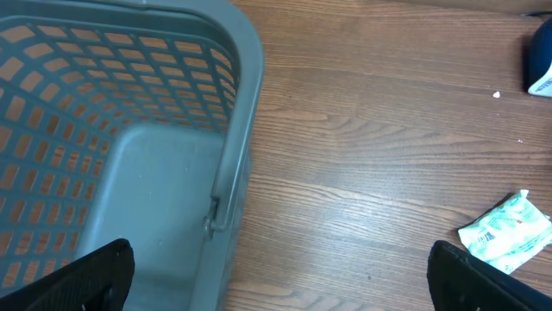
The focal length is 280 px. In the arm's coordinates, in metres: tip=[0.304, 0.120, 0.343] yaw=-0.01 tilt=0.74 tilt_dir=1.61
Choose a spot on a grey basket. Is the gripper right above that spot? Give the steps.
Grey basket: at (131, 74)
Where the gripper would land: (286, 241)
Gap right in the image ≈ -0.173 m
Gap up in the image ≈ 0.181 m
Image right, in the arm's axes = (cos(yaw), sin(yaw)) = (cos(-0.01), sin(-0.01)) = (1.000, -0.010)
Image up, in the arm's axes = (-sin(yaw), cos(yaw)) = (0.010, 1.000)
Move = gap right · image right + gap up · image up = -0.173 · (1.000, -0.010) + 0.181 · (0.010, 1.000) = (-0.171, 0.183) m
New position = tip + move = (0.304, 0.120) + (-0.171, 0.183) = (0.133, 0.303) m
Length of the move = √((-0.171)² + 0.183²) = 0.250 m
Lined up (within 0.02 m)? 0.250 ≥ 0.02, so no
